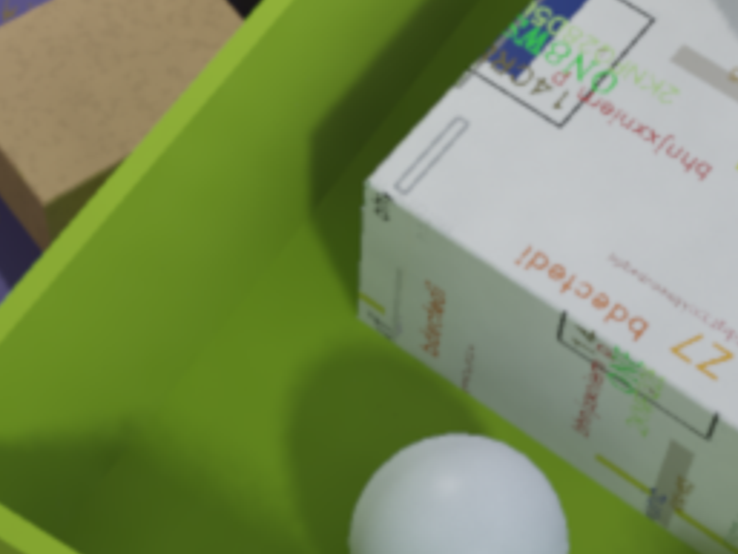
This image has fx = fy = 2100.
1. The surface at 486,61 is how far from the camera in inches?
22.5 inches
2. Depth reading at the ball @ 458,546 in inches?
20.7 inches
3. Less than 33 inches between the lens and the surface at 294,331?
yes
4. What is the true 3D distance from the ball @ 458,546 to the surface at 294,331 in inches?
4.4 inches
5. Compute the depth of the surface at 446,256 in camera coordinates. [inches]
21.8 inches
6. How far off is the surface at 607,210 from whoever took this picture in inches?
21.6 inches
